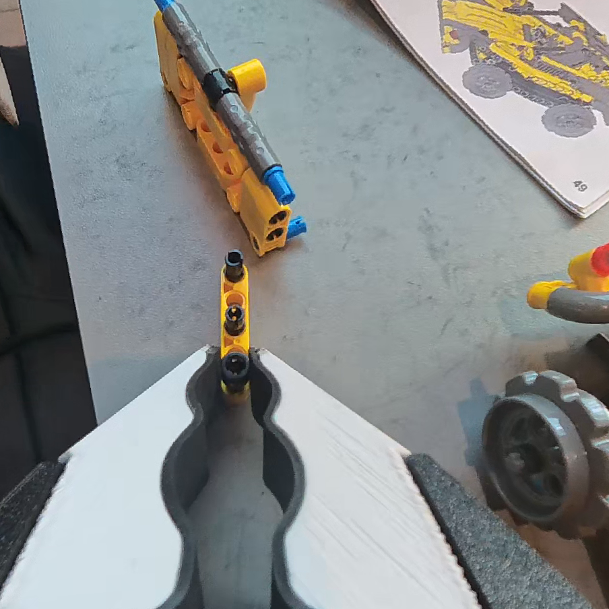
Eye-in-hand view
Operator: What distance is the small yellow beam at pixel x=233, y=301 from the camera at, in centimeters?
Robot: roughly 15.4 centimeters
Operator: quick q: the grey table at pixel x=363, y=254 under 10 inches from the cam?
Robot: yes
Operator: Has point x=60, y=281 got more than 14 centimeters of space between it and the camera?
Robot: yes
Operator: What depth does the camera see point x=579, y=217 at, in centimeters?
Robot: roughly 18.9 centimeters
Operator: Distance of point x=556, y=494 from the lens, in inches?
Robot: roughly 5.0 inches
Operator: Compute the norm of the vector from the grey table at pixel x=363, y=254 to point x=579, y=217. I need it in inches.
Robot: roughly 2.7 inches
